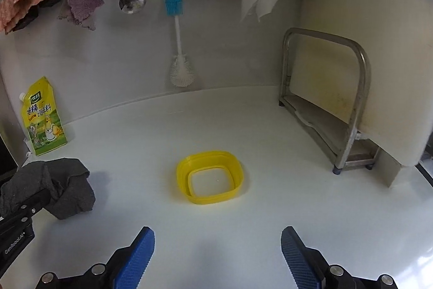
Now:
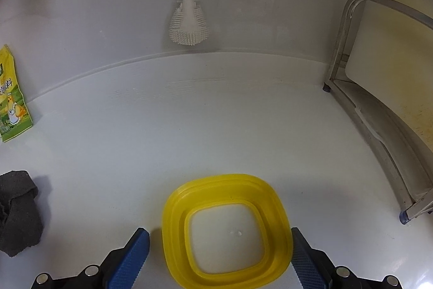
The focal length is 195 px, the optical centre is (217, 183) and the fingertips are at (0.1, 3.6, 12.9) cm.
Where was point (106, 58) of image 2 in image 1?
[125, 95]
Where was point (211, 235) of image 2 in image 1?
[203, 182]
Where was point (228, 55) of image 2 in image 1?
[209, 91]
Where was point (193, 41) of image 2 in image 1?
[185, 83]
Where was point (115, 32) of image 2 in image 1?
[133, 78]
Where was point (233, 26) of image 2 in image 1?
[210, 71]
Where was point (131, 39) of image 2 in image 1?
[144, 83]
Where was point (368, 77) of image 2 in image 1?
[301, 88]
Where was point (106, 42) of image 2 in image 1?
[126, 85]
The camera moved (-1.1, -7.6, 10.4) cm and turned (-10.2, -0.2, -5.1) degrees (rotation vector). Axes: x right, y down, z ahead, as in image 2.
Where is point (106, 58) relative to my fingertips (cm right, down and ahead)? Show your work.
In image 1: (125, 95)
Lens distortion: too large to triangulate
Depth ≈ 18.8 cm
Right of the camera ≈ -14.8 cm
Down from the camera ≈ -16.6 cm
From the fingertips = (right, down, depth) - fingertips = (-14.8, -16.6, 18.8) - (0.1, 3.6, 12.9) = (-14.9, -20.2, 5.9) cm
Would closing now pinch that exact spot? no
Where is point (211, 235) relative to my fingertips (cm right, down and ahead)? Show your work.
In image 1: (203, 182)
Lens distortion: small
Corrected for the turn = (203, 182) rotated by (10.2, 0.2, 5.1) degrees = (205, 146)
Disparity in y = 146 - 235 = -89 px
Pixels from centre = 146 - 183 = -37 px
Depth = (focal length * move down - pixels from centre * move ahead) / disparity = (195 * (-7.6) - (-37) * 10.4) / (-89) = (-1482 - (-384.8)) / (-89) = -1097.2 / (-89) = 12.3 cm
Right of the camera = (x - centre x) * depth / focal length = (211 - 217) * 12.3 / 195 = -0.4 cm
Down from the camera = (y - centre y) * depth / focal length = (235 - 183) * 12.3 / 195 = 3.3 cm
From the fingertips = (right, down, depth) - fingertips = (-0.4, 3.3, 12.3) - (0.1, 3.6, 12.9) = (-0.5, -0.3, -0.6) cm
Would closing now pinch that exact spot? yes
